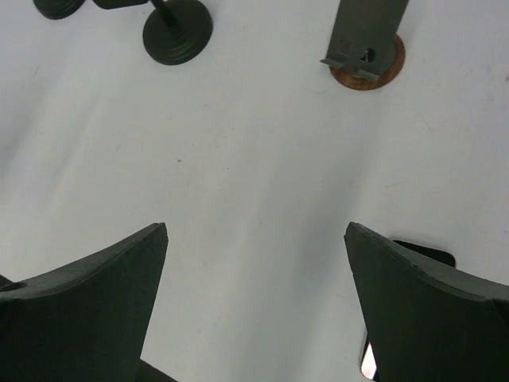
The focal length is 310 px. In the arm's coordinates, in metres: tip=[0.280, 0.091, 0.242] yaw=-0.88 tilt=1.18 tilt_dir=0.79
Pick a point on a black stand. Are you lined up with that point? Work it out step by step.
Black stand: pixel (177, 32)
Going straight down, the gripper lands at: (301, 261)
Gap right in the image ≈ -0.168 m
Gap up in the image ≈ 0.334 m
Image right, in the arm's axes = (cos(yaw), sin(yaw)) = (cos(-0.88), sin(-0.88)) = (0.637, -0.771)
Image up, in the arm's axes = (-sin(yaw), cos(yaw)) = (0.771, 0.637)
Move = gap right × image right + gap up × image up = -0.168 × (0.637, -0.771) + 0.334 × (0.771, 0.637) = (0.150, 0.342) m
Target = tip + move = (0.280, 0.091) + (0.150, 0.342) = (0.430, 0.433) m
Length of the move = √(0.150² + 0.342²) = 0.373 m
Lined up (within 0.02 m)? 0.373 ≥ 0.02, so no
